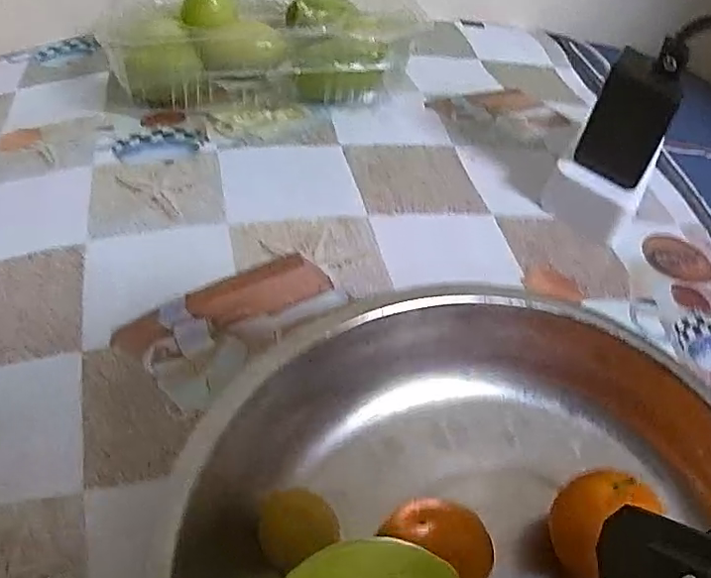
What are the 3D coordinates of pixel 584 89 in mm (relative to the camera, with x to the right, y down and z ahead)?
(178, -170, 450)

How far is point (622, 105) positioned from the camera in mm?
277

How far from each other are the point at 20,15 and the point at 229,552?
445 millimetres

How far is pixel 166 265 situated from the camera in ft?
0.861

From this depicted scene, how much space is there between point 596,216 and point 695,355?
0.089 m

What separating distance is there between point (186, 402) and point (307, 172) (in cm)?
14.8

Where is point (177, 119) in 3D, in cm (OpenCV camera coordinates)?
(-10.1, -10.5, 34.3)

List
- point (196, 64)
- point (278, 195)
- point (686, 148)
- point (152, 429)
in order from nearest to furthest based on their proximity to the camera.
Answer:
point (152, 429), point (278, 195), point (196, 64), point (686, 148)

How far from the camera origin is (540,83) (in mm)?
438

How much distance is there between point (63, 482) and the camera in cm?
19.1

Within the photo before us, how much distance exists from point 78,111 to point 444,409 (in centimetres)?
29.0

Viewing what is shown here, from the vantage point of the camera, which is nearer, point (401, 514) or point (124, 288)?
point (401, 514)

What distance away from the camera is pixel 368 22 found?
0.407m

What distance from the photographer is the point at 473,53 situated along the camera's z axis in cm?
45.4

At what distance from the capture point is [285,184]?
0.308 m

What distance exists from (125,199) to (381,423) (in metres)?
0.172

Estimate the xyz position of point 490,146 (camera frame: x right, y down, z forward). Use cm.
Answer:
(8.0, -9.0, 36.1)

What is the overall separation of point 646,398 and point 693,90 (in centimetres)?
44.6

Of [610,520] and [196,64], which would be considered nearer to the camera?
[610,520]

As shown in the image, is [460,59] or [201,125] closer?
[201,125]

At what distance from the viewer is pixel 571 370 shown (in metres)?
0.233

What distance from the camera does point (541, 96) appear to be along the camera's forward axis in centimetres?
42.2

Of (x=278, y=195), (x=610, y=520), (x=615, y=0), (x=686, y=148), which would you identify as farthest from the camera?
(x=615, y=0)
